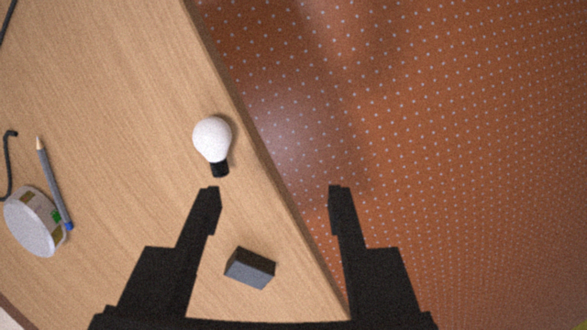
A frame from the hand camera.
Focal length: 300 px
As seen in the photo, which lies farther from the camera: the bulb seen at (214, 144) or the pencil seen at (53, 185)?
(A) the pencil
(B) the bulb
(A) the pencil
Is the can seen at (34, 221) further away from the camera than the surface at (25, 274)?
(A) No
(B) Yes
(A) No
The surface at (425, 43) nearer to the lens than the block seen at (249, 268)?
(A) No
(B) Yes
(A) No
Looking at this photo, what's the depth of the surface at (203, 150)?
(A) 23.3 inches
(B) 40.3 inches
(C) 7.8 inches
(D) 13.5 inches
(C) 7.8 inches
Need to know if the surface at (138, 108) is further from the camera than the surface at (542, 2).
(A) No
(B) Yes
(A) No
How far is the surface at (418, 295) from where the picture was taken?
(A) 127.6 inches
(B) 66.0 inches
(B) 66.0 inches
